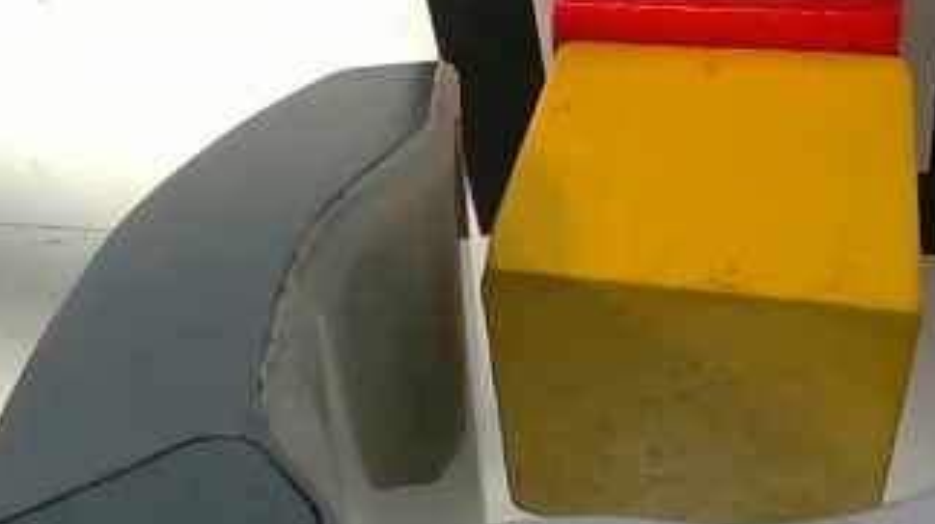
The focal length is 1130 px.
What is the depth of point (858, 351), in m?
0.106
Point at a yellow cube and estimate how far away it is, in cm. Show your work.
Pixel: (701, 262)
Opposite edges: (487, 277), (918, 295)
Size in pixels = √((918 - 487)² + (295 - 277)²) = 431 px
True size ≈ 4.0 cm
Depth = focal length × true size / size in pixels = 1130 × 4.0 / 431 = 10.5 cm
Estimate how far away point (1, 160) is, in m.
0.246
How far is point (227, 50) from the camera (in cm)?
20.8
